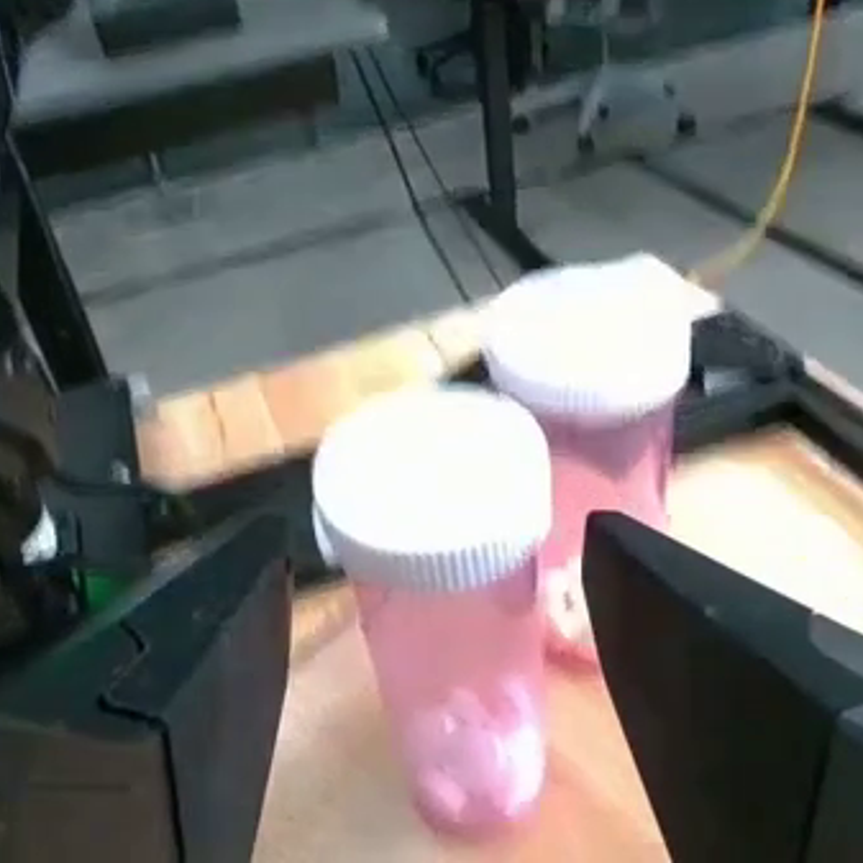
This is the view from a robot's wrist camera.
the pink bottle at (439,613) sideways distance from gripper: 0.3 centimetres to the left
